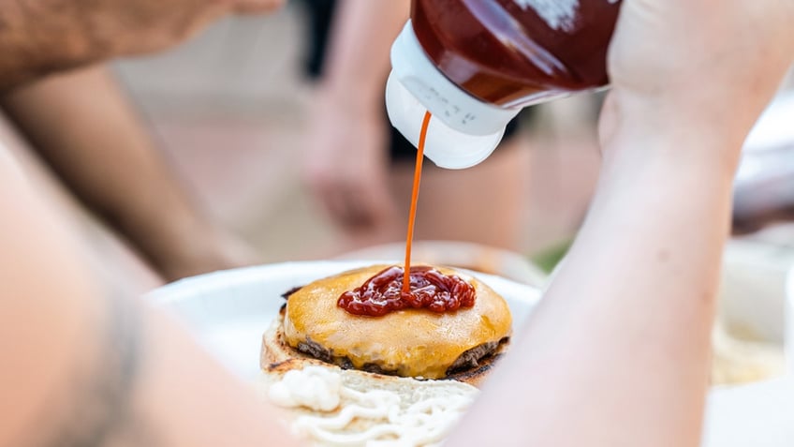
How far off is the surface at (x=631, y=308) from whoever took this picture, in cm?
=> 46.2 cm
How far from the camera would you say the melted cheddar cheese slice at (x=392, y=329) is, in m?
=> 0.617 m
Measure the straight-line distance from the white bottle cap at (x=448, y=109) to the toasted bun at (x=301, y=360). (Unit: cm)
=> 14.8 cm
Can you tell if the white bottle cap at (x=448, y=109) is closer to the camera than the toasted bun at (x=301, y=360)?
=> Yes
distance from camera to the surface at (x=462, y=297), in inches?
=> 25.2 in
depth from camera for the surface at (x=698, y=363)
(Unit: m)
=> 0.466 m
